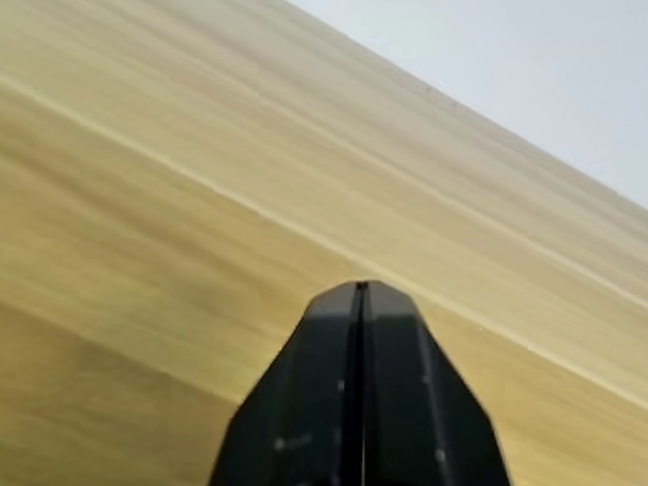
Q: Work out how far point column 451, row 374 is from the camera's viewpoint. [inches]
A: 2.6 inches
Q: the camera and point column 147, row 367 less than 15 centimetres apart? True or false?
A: True
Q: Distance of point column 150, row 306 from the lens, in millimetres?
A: 121 millimetres
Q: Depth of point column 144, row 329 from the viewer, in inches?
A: 4.5 inches
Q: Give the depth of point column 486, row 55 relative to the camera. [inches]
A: 18.7 inches
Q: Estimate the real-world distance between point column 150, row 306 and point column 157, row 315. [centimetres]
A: 0.4 centimetres
